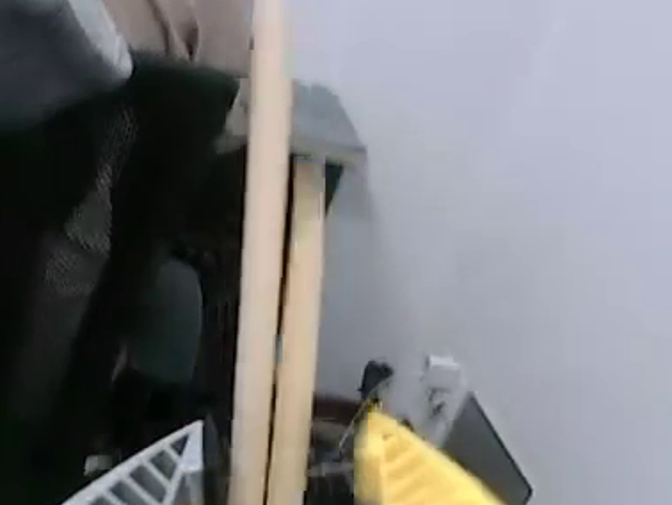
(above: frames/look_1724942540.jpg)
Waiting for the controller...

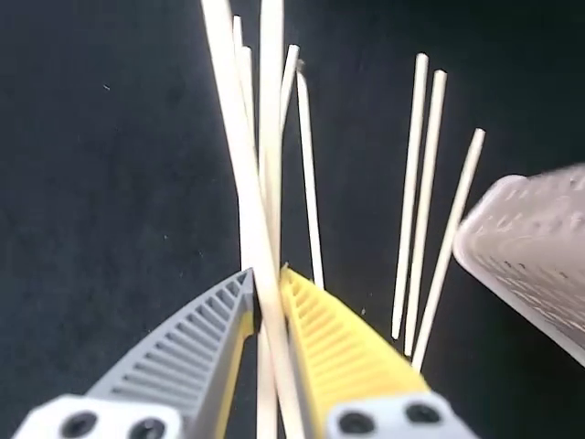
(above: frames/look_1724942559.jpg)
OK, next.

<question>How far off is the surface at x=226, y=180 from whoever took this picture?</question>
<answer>29 cm.</answer>
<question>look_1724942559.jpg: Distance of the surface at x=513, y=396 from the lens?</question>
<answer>27 cm.</answer>
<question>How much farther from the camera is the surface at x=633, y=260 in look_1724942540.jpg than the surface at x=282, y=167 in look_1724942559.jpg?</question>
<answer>80 cm.</answer>
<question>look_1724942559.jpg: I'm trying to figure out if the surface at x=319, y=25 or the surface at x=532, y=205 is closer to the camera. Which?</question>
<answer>The surface at x=532, y=205.</answer>
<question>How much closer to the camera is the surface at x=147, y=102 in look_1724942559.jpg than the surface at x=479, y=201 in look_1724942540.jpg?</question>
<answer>119 cm.</answer>
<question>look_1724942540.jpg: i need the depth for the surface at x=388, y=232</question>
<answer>157 cm.</answer>
